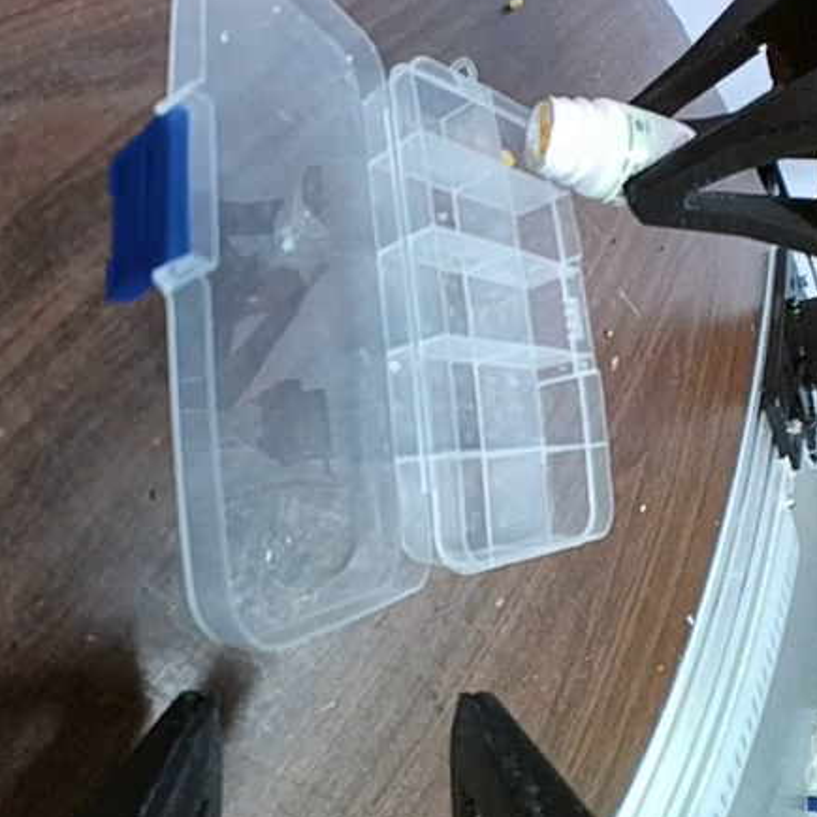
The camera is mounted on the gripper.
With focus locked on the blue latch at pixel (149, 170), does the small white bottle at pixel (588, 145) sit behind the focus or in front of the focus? behind the focus
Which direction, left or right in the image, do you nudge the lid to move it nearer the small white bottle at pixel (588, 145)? right
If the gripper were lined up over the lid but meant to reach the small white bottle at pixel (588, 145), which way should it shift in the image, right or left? right
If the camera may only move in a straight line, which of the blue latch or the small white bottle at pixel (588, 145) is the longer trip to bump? the small white bottle
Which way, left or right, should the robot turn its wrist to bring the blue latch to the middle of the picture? left
